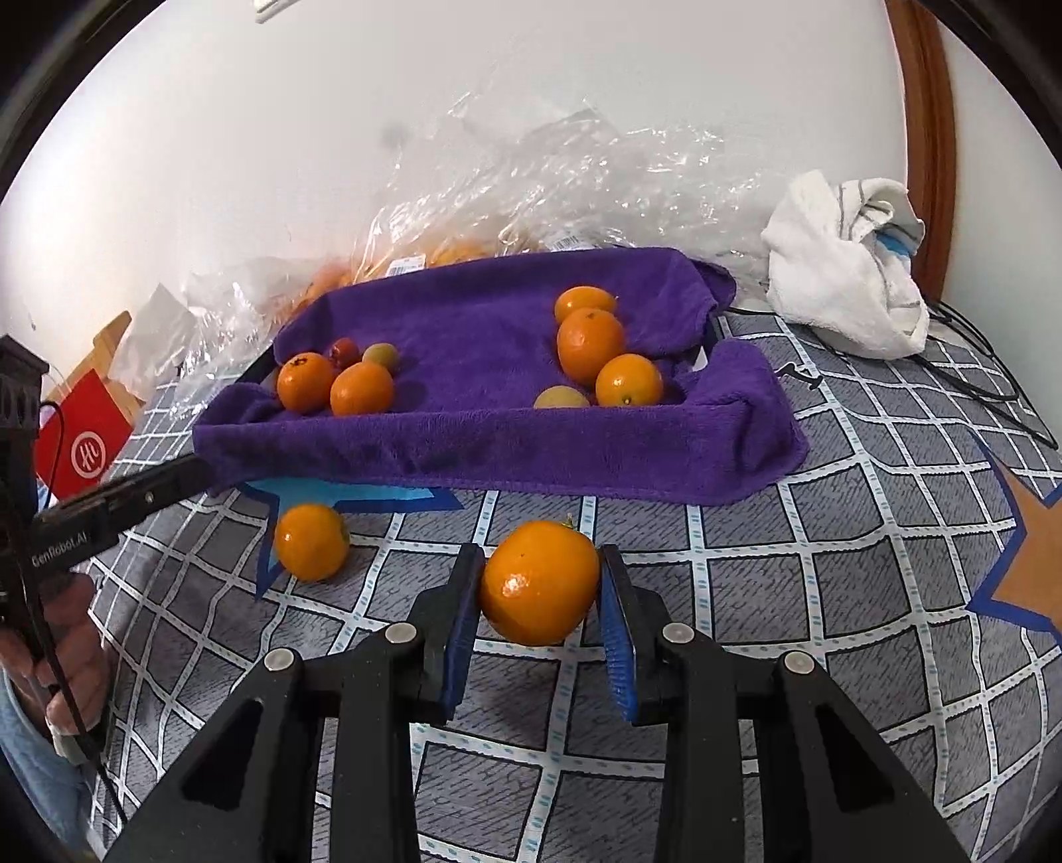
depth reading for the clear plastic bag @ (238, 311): 35 centimeters.
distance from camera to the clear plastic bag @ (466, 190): 38 centimeters.
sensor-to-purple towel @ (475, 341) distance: 27 centimeters.
